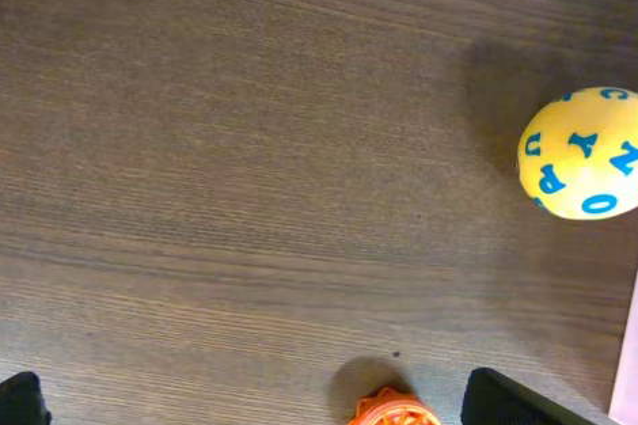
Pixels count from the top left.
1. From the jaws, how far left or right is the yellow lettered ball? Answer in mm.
right 156
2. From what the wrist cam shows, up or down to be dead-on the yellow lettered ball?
up
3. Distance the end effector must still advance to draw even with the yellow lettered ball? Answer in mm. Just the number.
128
